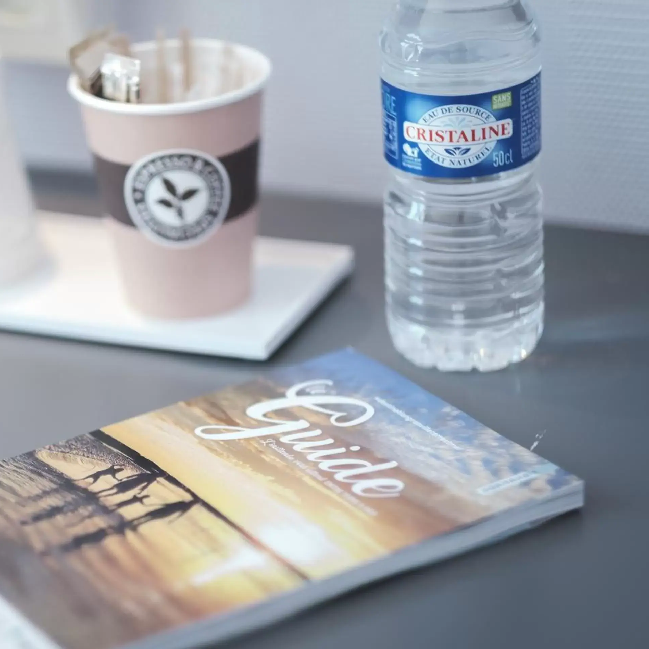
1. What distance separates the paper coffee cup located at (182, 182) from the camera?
29 in
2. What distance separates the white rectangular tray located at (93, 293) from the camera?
31 in
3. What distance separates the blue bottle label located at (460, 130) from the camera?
27 in
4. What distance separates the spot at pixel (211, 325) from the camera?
30 in
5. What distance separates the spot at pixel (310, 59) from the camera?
33 in
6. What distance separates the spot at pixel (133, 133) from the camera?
29 in
